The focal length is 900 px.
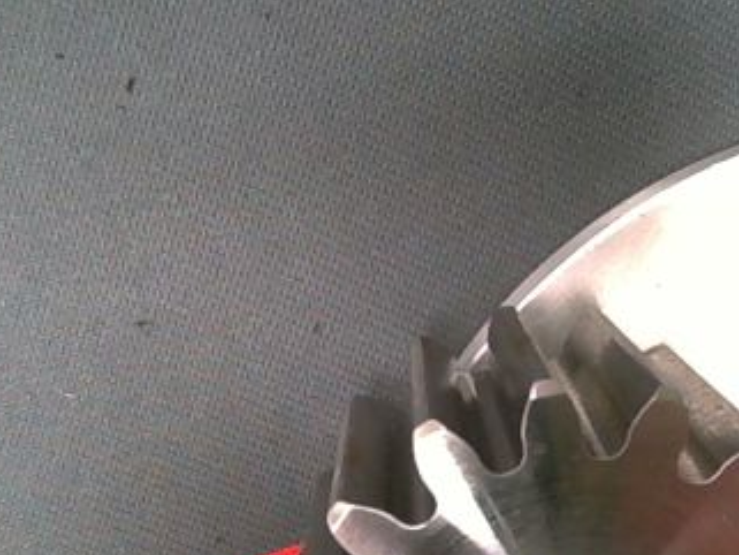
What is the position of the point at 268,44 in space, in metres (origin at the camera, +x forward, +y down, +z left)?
(0.108, -0.026, 0.011)

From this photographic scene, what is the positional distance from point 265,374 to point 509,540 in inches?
1.98

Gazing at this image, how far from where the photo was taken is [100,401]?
0.379 feet

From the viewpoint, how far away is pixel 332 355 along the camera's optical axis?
0.374 feet

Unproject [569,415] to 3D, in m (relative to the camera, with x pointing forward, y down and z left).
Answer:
(0.070, 0.011, -0.016)

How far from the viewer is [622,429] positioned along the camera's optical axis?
2.83 inches

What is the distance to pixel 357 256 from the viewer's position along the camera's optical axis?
4.41 inches

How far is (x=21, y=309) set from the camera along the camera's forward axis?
0.373 ft

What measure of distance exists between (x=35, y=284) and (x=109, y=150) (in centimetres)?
1.9

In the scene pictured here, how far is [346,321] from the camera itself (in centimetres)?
11.3

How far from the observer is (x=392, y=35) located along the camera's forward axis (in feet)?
0.353

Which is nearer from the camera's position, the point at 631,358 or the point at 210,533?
the point at 631,358

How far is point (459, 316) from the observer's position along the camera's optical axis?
0.370 feet

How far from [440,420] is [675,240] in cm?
4.4

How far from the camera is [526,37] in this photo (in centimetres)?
10.7

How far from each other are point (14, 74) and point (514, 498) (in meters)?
0.076

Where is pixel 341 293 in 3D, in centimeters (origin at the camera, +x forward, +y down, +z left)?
(11.3, 0.2, 0.3)

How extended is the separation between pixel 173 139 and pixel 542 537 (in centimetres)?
6.5

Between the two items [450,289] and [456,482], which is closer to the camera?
[456,482]

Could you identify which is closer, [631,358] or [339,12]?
[631,358]

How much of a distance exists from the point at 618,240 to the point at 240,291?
0.046m
